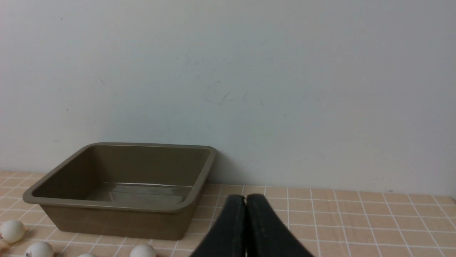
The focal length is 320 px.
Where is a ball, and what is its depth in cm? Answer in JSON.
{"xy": [11, 227], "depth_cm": 56.3}
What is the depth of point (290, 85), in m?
0.615
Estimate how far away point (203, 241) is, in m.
0.084
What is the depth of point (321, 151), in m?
0.660
